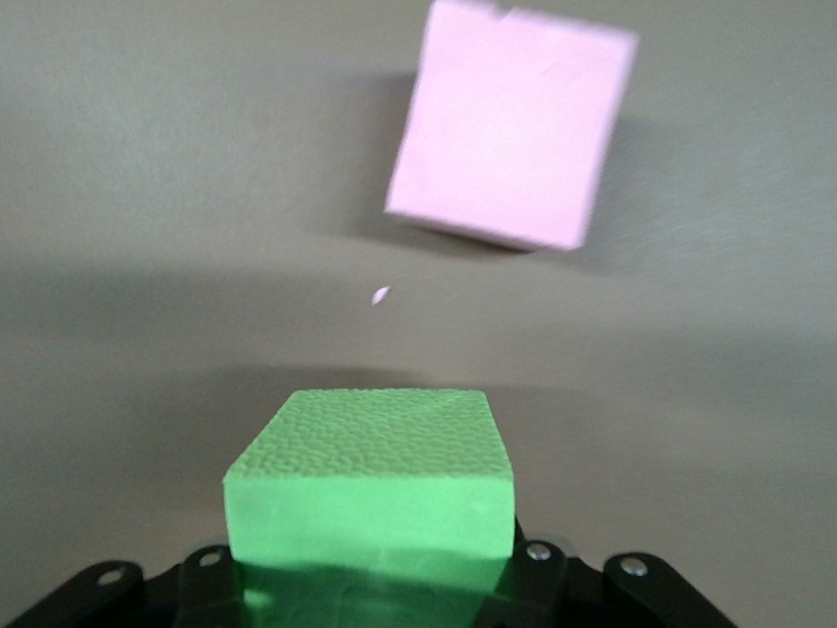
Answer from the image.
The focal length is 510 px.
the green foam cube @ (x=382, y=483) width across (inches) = 2.3
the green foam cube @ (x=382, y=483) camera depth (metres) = 0.102
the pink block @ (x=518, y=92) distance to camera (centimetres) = 14.7
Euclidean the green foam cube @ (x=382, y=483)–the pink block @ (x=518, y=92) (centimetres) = 11.5
